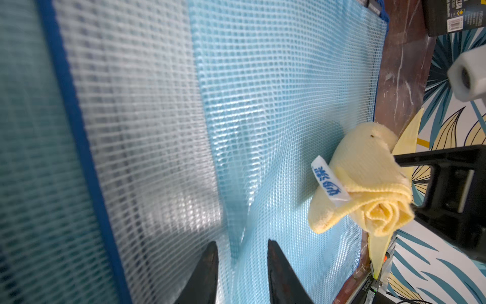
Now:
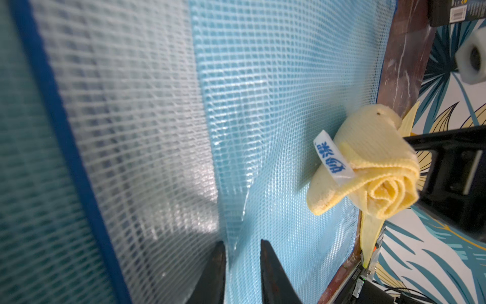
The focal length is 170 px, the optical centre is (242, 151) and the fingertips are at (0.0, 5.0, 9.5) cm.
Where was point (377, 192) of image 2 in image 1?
[373, 213]
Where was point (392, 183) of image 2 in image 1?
[386, 205]
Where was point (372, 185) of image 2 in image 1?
[367, 207]
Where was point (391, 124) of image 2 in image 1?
[384, 146]
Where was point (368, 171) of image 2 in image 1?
[362, 194]
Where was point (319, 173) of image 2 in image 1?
[318, 193]
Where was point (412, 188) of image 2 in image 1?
[406, 209]
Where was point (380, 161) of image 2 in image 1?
[373, 186]
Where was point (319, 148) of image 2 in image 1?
[316, 172]
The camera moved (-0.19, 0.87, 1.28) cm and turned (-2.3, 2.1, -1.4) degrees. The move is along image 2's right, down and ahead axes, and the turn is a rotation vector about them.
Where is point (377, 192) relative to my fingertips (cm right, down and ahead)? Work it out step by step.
Match in image 1: (373, 213)
Lens distortion: small
With the camera's turn undone = (373, 213) rotated by (2.3, -2.1, 1.4) degrees = (360, 207)
Disparity in x = 360 - 377 = -17 px
Pixels from centre = 360 - 242 = 118 px
Depth = (focal length × move right - pixels from centre × move ahead) / disparity = (170 × (-0.19) - 118 × 1.28) / (-17) = (-32.3 - 151.04) / (-17) = -183.34 / (-17) = 10.8 cm
Right of the camera ≈ 8.6 cm
Down from the camera ≈ 2.4 cm
Offset = (right, down, depth) - fingertips = (8.6, 2.4, 10.8) - (0.0, 5.0, 9.5) = (8.6, -2.6, 1.3) cm
Between the fingers? no
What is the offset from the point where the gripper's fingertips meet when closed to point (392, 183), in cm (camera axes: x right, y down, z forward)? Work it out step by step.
Match in image 1: (386, 205)
Lens distortion: small
With the camera's turn undone = (386, 205) rotated by (2.3, -2.1, 1.4) degrees = (373, 199)
Disparity in x = 373 - 392 = -19 px
Pixels from centre = 373 - 242 = 131 px
Depth = (focal length × move right - pixels from centre × move ahead) / disparity = (170 × (-0.19) - 131 × 1.28) / (-19) = (-32.3 - 167.68) / (-19) = -199.98 / (-19) = 10.5 cm
Right of the camera = (x - centre x) × depth / focal length = (392 - 242) × 10.5 / 170 = 9.3 cm
Down from the camera = (y - centre y) × depth / focal length = (183 - 151) × 10.5 / 170 = 2.0 cm
Offset = (right, down, depth) - fingertips = (9.3, 2.0, 10.5) - (0.0, 5.0, 9.5) = (9.3, -3.0, 1.0) cm
Between the fingers? no
